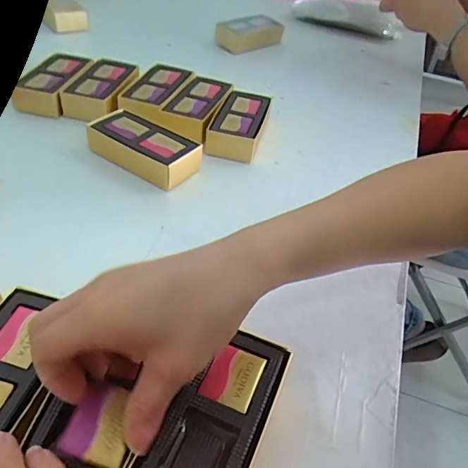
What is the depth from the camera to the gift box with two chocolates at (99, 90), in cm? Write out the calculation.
Edge pixels: (68, 117), (128, 63)
True size parallel to the image plane ≈ 10.3 cm
Size in the image = √((128 - 68)² + (117 - 63)²) = 81 px
Focal length ≈ 440 px
Distance = focal length · true size / size in the image = 440 · 10.3 / 81 = 56.0 cm
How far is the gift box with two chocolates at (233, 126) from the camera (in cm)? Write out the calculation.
Edge pixels: (244, 92), (228, 159)
True size parallel to the image plane ≈ 8.5 cm
Size in the image = √((244 - 228)² + (159 - 92)²) = 69 px
Distance = focal length · true size / size in the image = 440 · 8.5 / 69 = 54.2 cm
